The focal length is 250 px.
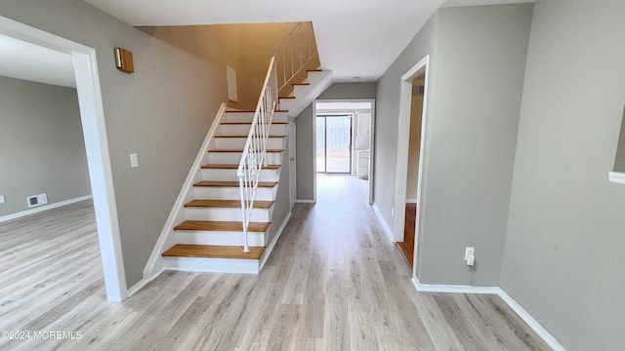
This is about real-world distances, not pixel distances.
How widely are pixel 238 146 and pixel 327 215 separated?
5.96 ft

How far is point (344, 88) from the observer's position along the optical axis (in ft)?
15.1

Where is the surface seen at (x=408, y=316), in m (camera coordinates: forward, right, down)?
(1.83, 0.71, 1.04)

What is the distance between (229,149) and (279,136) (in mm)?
745

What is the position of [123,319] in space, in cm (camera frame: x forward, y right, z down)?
(182, -138, 106)

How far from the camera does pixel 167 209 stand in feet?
8.47

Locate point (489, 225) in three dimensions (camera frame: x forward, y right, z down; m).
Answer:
(2.00, 1.43, 0.41)

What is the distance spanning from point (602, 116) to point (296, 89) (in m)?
3.39

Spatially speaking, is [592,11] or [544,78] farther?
[544,78]

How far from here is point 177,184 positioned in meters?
2.75

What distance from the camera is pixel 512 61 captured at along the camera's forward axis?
180 cm

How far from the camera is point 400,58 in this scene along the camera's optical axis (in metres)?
2.90

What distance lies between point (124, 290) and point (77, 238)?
6.49 feet

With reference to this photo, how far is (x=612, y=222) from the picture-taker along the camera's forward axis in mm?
1229

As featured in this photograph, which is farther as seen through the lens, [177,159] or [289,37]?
[289,37]

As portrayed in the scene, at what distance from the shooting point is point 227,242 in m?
2.64

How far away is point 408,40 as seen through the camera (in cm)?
247

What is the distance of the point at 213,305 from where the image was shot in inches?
77.5

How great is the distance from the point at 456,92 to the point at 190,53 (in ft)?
9.64

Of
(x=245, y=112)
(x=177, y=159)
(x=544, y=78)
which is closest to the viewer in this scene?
(x=544, y=78)

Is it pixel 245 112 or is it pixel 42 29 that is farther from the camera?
pixel 245 112

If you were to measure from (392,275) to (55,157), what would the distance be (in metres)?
6.02

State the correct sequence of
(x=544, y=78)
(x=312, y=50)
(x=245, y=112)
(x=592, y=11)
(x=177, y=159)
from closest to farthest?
(x=592, y=11), (x=544, y=78), (x=177, y=159), (x=245, y=112), (x=312, y=50)
